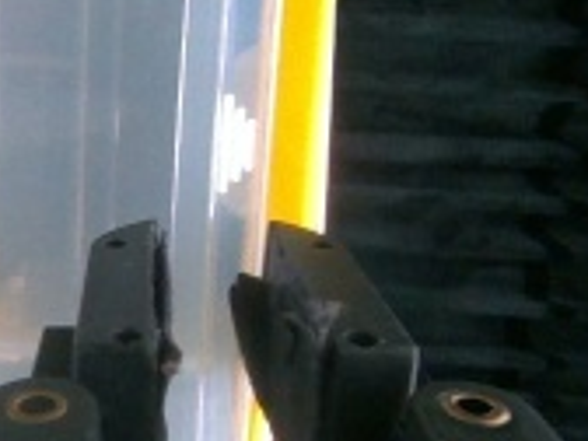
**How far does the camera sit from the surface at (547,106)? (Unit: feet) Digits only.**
7.0

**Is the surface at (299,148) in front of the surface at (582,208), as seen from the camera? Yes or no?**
Yes.

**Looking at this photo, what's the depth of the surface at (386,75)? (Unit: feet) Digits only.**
6.8

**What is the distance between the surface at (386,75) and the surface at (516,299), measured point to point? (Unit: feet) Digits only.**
2.3

